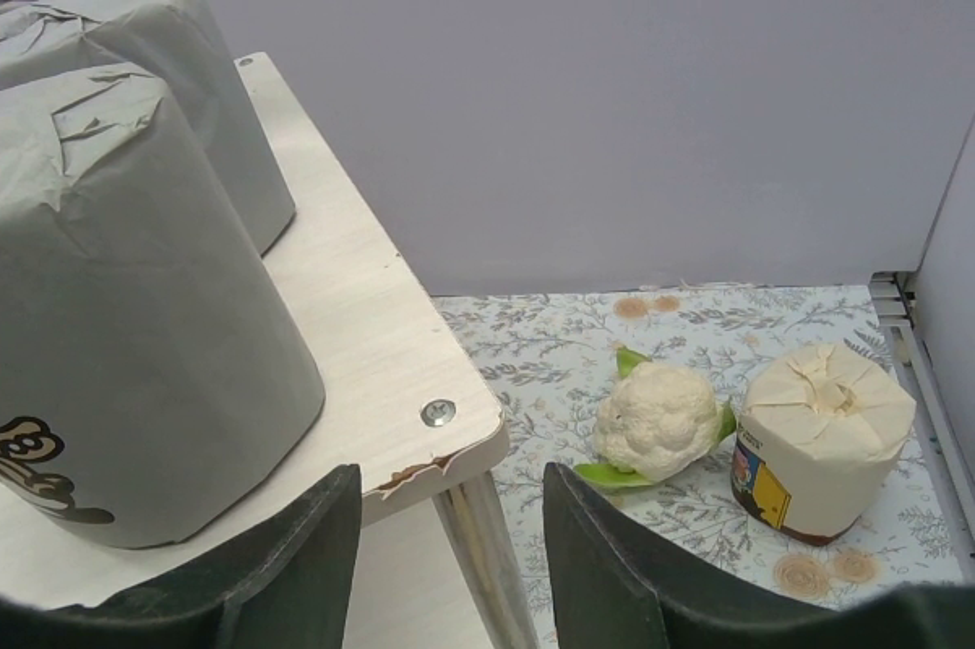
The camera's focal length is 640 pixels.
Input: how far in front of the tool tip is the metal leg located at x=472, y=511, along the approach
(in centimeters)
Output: The remaining forward travel before the fingers are even with the metal leg located at x=472, y=511 is 3.8 cm.
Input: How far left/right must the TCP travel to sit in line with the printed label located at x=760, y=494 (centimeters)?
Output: Laterally, the printed label located at x=760, y=494 lies away from the gripper tips by 24.5 cm right.
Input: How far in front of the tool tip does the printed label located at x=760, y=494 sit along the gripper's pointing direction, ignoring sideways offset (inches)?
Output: The fingertips would come level with the printed label located at x=760, y=494 after a forward move of 7.4 in.
